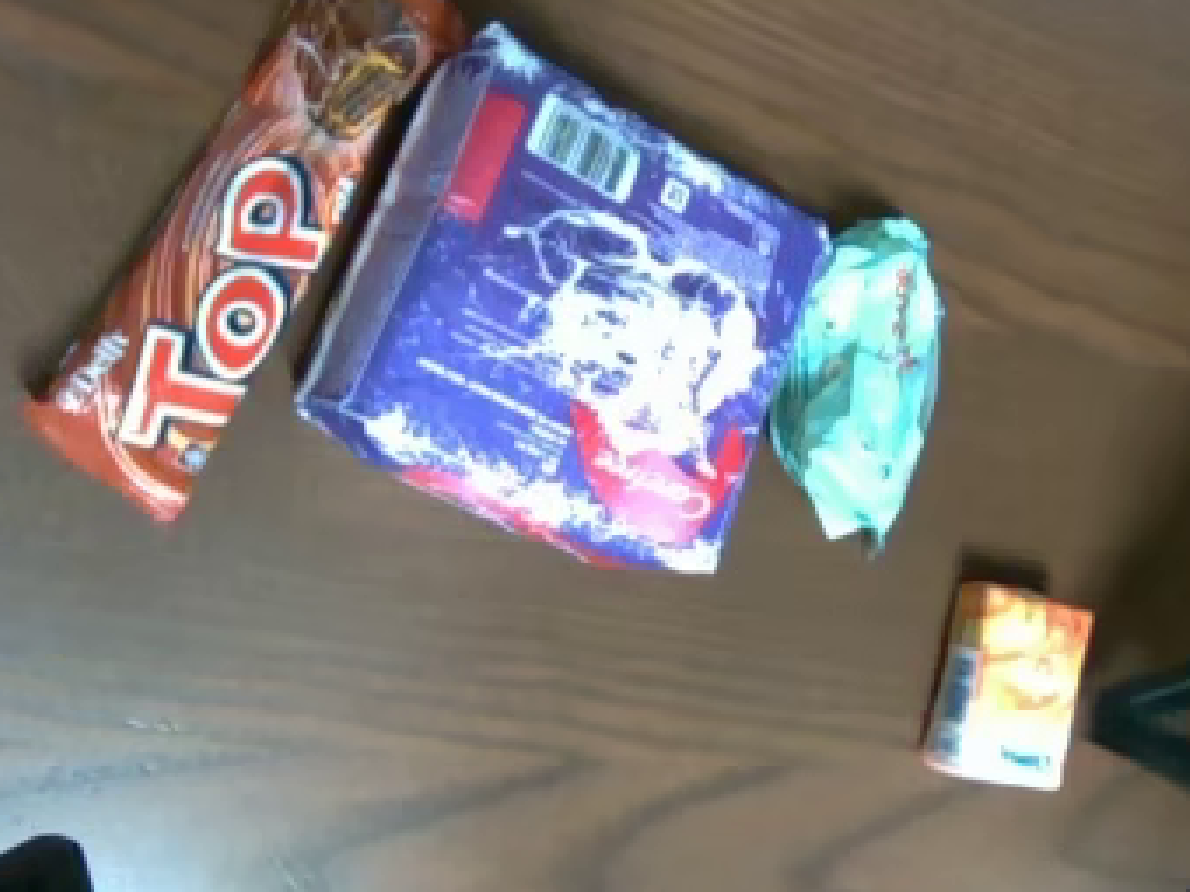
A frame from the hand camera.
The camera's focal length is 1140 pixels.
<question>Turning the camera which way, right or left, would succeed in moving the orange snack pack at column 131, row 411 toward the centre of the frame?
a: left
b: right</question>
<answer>a</answer>
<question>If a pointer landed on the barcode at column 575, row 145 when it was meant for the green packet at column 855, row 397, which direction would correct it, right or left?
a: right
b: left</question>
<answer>a</answer>
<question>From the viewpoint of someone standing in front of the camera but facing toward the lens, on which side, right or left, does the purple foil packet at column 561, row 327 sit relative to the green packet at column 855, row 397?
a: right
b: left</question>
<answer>a</answer>
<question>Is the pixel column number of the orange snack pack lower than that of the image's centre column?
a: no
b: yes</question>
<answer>b</answer>
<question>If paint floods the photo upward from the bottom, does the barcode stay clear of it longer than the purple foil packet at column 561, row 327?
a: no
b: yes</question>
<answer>b</answer>
